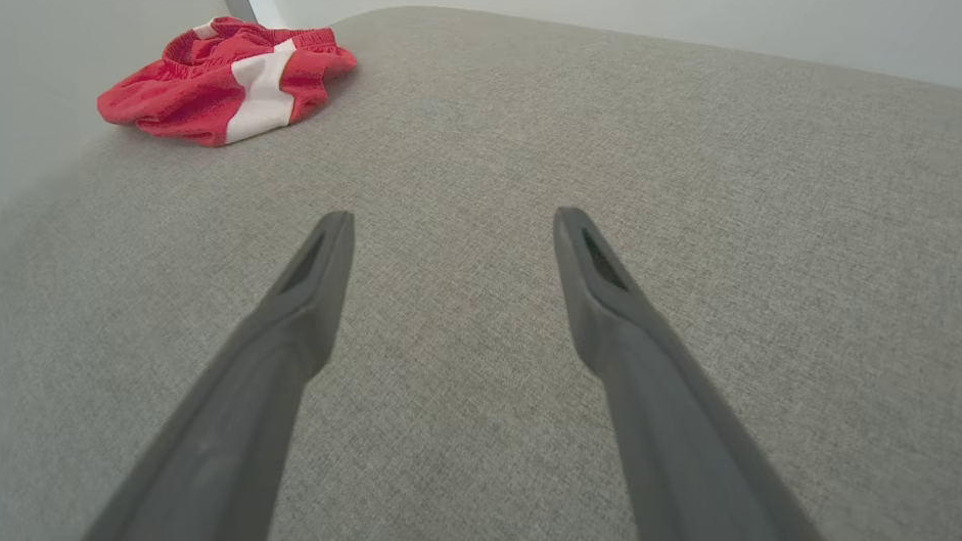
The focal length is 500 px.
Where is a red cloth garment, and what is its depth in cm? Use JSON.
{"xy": [232, 84], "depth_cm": 31.8}
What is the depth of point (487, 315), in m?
0.18
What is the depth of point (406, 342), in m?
0.18
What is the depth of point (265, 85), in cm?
31.8
